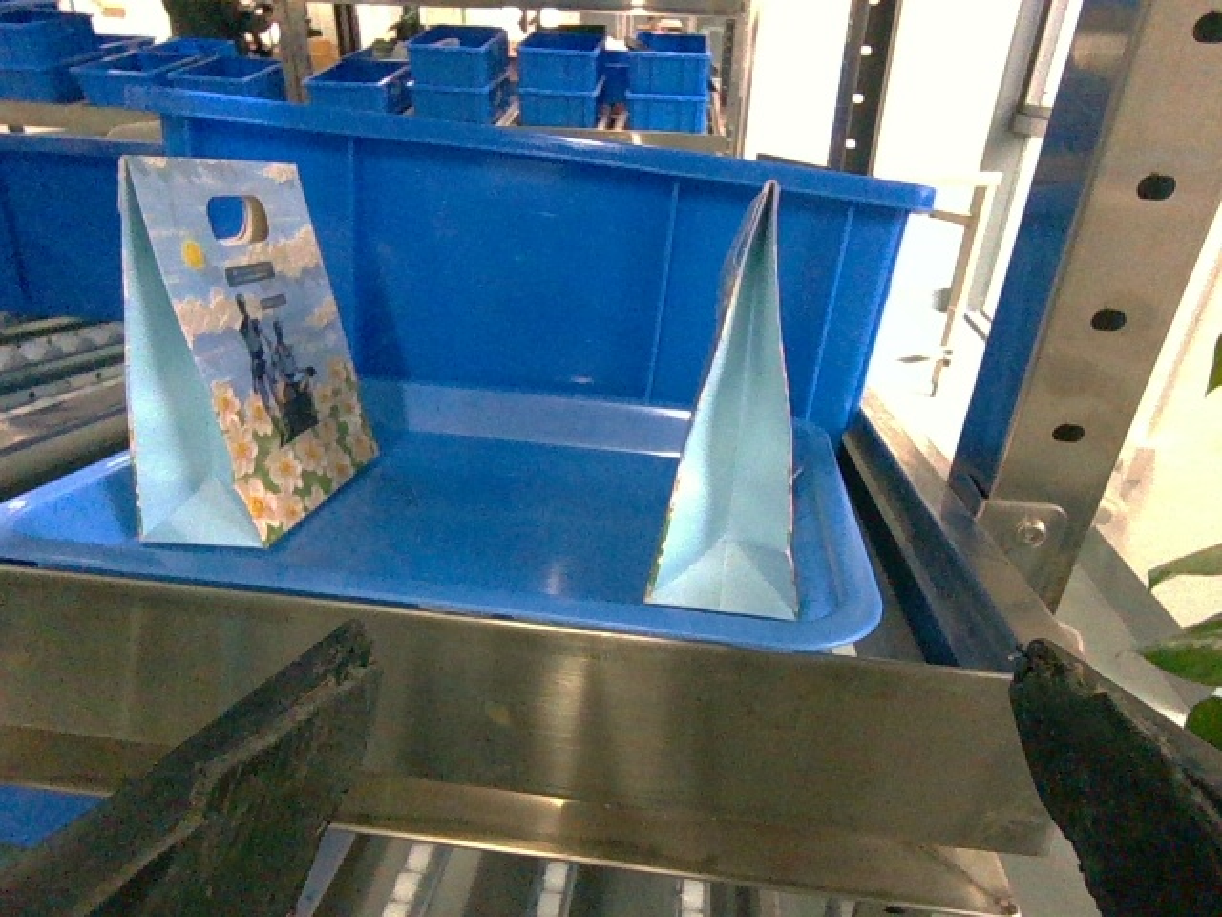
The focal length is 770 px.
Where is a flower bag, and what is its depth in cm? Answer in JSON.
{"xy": [241, 356], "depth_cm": 32.2}
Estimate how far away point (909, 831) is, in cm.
24.6
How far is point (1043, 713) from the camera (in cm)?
9.2
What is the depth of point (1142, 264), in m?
0.286
